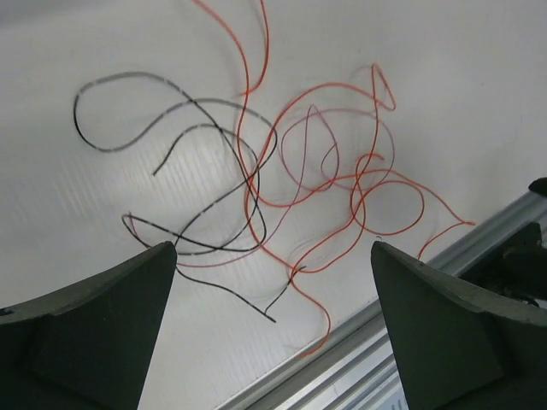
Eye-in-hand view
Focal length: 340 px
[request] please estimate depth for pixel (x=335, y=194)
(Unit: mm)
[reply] 332 millimetres
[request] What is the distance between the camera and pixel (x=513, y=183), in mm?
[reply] 482 millimetres
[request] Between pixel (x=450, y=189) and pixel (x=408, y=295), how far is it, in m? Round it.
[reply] 0.37 metres
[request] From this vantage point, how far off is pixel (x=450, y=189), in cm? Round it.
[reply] 41 centimetres
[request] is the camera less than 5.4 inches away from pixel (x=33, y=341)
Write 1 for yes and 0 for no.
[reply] 1
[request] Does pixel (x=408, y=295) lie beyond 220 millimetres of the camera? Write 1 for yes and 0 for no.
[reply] 0
